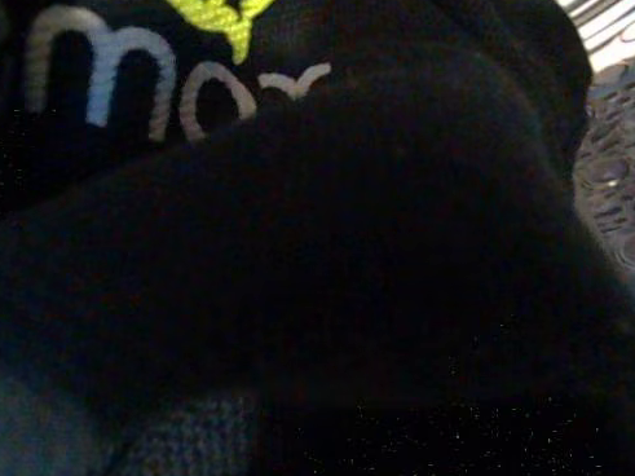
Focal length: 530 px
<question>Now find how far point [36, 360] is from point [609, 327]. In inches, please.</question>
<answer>3.3 in</answer>
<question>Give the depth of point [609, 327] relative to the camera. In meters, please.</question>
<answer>0.078 m</answer>
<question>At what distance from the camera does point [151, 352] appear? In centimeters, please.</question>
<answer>7.5 cm</answer>
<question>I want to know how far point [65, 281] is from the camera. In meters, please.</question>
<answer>0.076 m</answer>
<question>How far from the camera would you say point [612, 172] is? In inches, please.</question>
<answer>14.1 in</answer>
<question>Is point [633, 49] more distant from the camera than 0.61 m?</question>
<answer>no</answer>
